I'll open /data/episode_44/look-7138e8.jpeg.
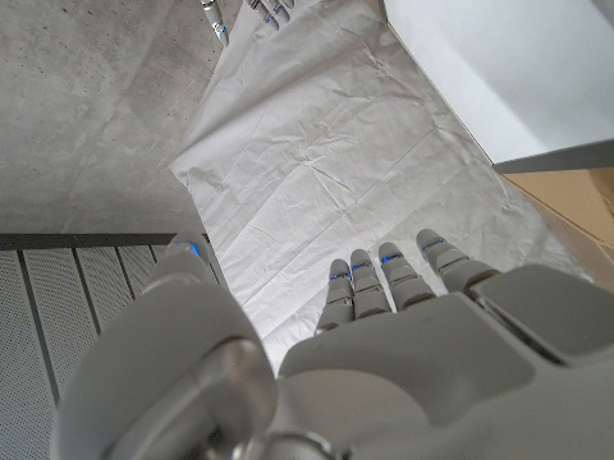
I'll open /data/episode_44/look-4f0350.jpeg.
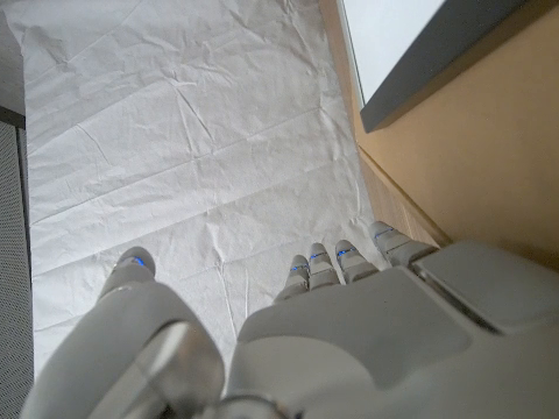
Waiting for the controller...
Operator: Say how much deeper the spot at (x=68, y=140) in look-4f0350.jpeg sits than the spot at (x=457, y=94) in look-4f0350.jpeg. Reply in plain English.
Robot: It's 543 mm farther away.
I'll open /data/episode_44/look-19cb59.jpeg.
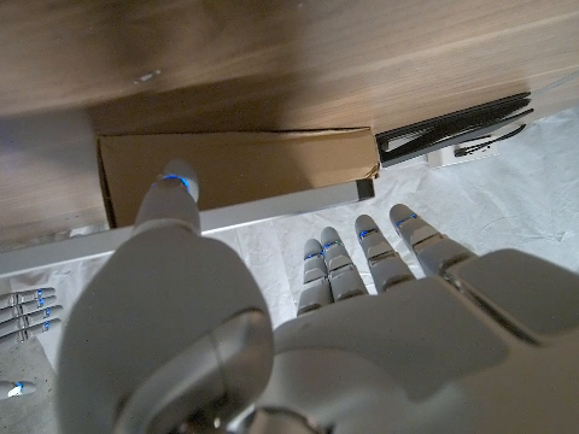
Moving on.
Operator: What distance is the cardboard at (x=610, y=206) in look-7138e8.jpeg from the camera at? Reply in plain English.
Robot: Somewhere near 199 mm.
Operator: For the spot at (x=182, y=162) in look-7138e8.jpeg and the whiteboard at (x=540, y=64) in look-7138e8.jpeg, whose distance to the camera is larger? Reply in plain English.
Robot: The spot at (x=182, y=162) in look-7138e8.jpeg is farther.
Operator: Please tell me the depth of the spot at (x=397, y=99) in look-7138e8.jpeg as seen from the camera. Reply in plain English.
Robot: Roughly 736 mm from the viewpoint.
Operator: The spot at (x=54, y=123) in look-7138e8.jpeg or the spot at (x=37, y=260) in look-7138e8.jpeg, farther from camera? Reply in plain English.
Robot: My answer is the spot at (x=37, y=260) in look-7138e8.jpeg.
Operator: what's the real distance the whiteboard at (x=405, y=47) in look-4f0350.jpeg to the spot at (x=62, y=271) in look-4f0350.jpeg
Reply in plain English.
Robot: roughly 773 mm
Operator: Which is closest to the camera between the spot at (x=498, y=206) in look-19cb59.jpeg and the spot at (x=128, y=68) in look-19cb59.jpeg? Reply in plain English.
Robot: The spot at (x=128, y=68) in look-19cb59.jpeg, I think.
